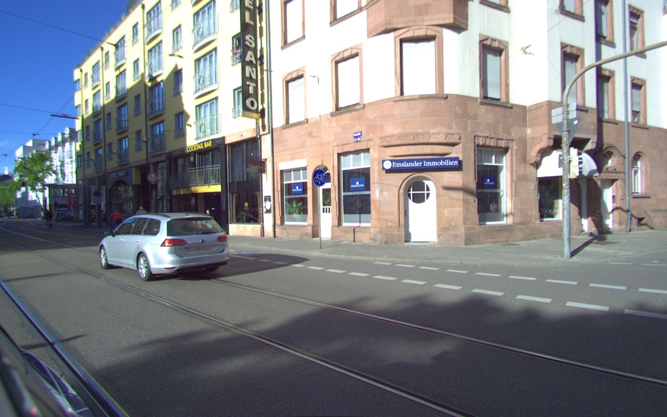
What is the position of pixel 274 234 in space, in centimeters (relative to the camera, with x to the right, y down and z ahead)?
(-253, 124, 1645)

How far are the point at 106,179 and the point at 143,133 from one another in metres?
15.7

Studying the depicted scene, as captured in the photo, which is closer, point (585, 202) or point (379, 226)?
point (379, 226)

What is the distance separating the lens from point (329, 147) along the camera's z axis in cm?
1412

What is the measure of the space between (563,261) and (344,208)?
25.1 ft

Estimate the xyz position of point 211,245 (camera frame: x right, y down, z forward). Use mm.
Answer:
(-2195, 704, 6493)

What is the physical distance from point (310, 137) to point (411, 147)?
4.64 m

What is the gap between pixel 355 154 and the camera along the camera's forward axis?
13672mm

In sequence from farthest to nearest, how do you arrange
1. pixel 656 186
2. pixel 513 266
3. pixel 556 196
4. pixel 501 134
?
pixel 656 186
pixel 556 196
pixel 501 134
pixel 513 266

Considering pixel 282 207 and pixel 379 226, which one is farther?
pixel 282 207

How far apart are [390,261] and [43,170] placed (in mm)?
90591

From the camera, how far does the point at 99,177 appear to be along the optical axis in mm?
34699

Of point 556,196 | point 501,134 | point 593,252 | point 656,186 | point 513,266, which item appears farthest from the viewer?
point 656,186

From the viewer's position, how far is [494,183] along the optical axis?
13243 millimetres

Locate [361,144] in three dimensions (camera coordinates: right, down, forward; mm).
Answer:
(1263, -2316, 13081)

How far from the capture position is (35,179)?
238 ft

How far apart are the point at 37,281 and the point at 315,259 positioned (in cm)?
663

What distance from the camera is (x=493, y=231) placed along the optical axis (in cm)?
1271

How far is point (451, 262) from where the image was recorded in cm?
935

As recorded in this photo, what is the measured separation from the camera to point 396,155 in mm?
12363

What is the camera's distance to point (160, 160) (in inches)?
974

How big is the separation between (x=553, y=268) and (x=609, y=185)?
1162cm
